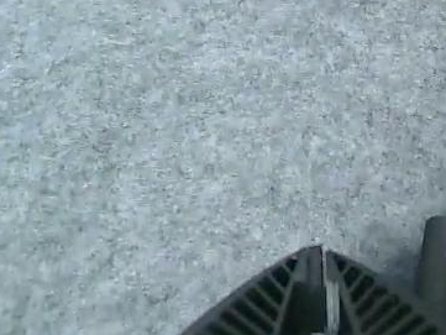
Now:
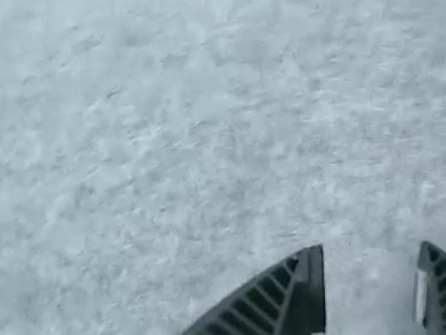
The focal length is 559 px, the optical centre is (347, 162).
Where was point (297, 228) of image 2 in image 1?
[172, 183]
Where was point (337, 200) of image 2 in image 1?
[219, 154]
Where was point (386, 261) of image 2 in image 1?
[270, 222]
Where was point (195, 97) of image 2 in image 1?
[57, 32]
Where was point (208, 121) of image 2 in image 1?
[71, 61]
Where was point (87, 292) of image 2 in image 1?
out of view
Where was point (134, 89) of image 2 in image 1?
out of view
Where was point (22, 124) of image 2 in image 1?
out of view
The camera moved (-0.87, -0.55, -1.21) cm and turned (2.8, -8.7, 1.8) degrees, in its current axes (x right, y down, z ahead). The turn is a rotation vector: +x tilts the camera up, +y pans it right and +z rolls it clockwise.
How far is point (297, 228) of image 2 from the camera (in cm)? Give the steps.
Same point in image 1: (172, 183)
Lens distortion: small
With the camera's turn undone = (172, 183) rotated by (-2.8, 8.7, -1.8) degrees = (262, 213)
Parallax in x = 262 - 297 = -35 px
Pixels from centre = 262 - 347 = -85 px
Depth = (focal length * move right - pixels from centre * move ahead) / parallax = (559 * (-0.87) - (-85) * (-1.21)) / (-35) = (-486.33 - 102.85) / (-35) = -589.18 / (-35) = 16.8 cm
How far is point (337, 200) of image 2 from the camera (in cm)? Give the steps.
Same point in image 1: (219, 154)
Lens distortion: small
With the camera's turn undone = (219, 154) rotated by (-2.8, 8.7, -1.8) degrees = (306, 184)
Parallax in x = 306 - 337 = -31 px
Pixels from centre = 306 - 347 = -41 px
Depth = (focal length * move right - pixels from centre * move ahead) / parallax = (559 * (-0.87) - (-41) * (-1.21)) / (-31) = (-486.33 - 49.61) / (-31) = -535.94 / (-31) = 17.3 cm
